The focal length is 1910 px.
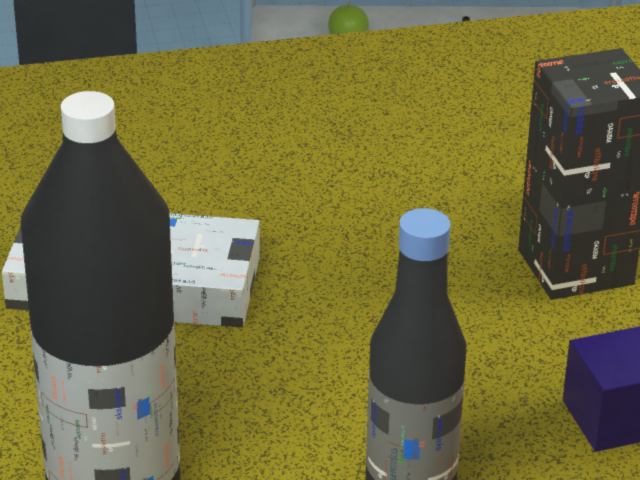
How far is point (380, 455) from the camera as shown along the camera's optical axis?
121.6cm

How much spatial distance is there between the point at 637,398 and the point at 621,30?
580 millimetres

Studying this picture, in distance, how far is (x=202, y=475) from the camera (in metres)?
1.292

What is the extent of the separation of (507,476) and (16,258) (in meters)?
0.404

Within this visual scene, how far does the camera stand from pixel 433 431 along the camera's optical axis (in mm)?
1194

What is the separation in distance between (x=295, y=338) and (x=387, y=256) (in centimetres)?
12.5

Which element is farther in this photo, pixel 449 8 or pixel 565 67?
pixel 449 8

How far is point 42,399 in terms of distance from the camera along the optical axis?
1.185 meters

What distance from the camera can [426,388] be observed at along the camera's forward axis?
1.171 m

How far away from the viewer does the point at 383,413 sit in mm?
1194

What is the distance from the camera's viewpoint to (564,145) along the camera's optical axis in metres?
1.374

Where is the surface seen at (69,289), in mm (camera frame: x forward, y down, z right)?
(1110, 29, -145)

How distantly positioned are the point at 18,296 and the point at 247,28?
69.68 inches

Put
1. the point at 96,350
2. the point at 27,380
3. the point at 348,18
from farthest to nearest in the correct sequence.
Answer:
the point at 348,18, the point at 27,380, the point at 96,350

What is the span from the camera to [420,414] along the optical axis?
3.881ft

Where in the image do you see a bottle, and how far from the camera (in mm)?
(101, 307), 1116 mm

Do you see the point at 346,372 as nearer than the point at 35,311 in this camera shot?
No

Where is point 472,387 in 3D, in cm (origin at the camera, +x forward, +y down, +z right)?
(136.9, 10.6, 10.9)
